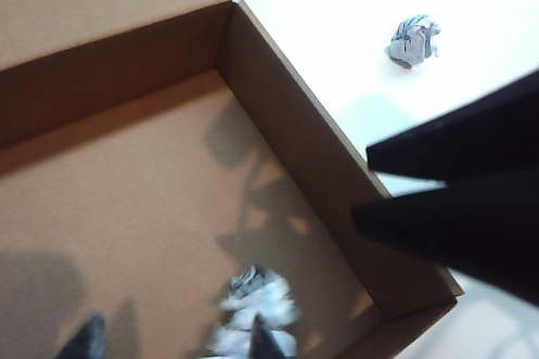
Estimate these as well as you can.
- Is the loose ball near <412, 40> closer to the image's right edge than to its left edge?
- Yes.
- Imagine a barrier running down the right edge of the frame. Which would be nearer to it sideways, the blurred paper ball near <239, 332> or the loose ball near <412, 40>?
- The loose ball.
